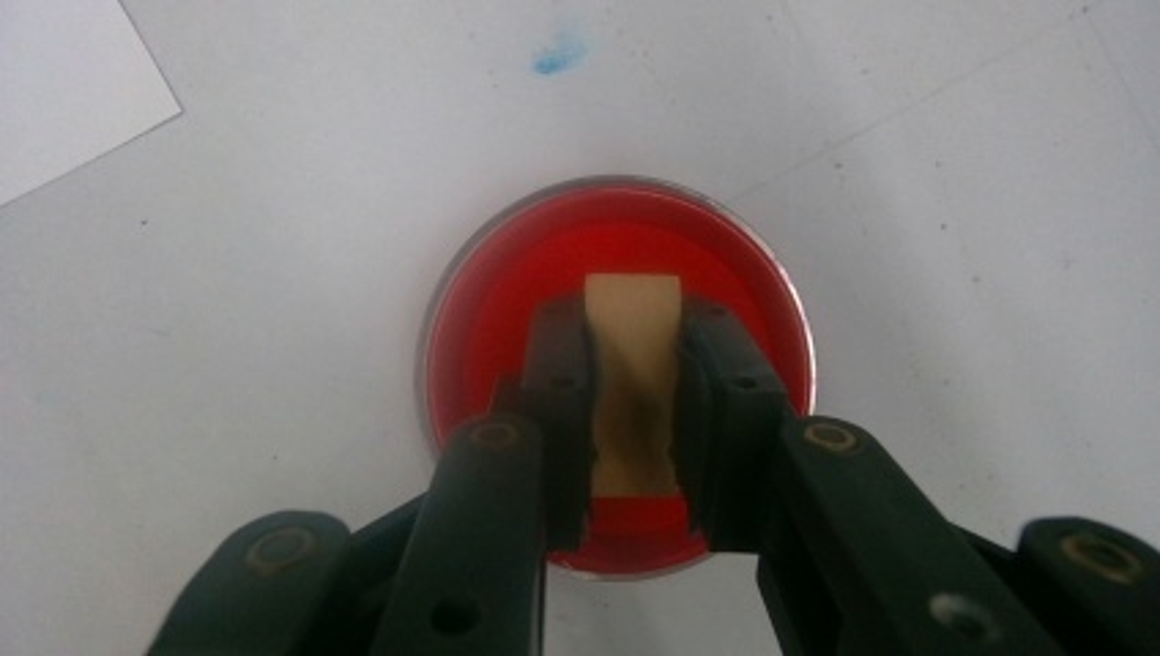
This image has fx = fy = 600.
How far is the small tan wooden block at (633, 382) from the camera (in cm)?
9.7
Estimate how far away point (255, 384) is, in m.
0.126
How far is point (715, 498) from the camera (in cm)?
7.8
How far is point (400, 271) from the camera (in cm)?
12.8
